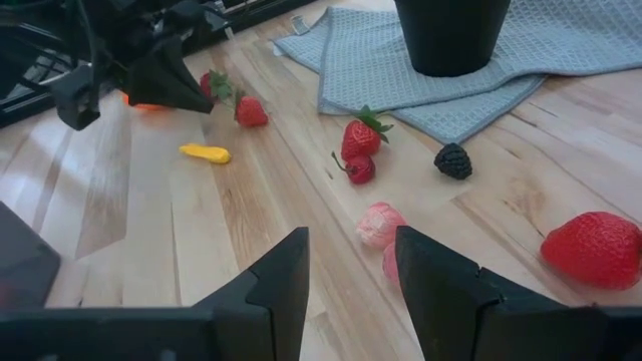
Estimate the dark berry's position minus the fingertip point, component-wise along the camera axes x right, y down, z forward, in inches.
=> (3.3, -1.3, 4.9)
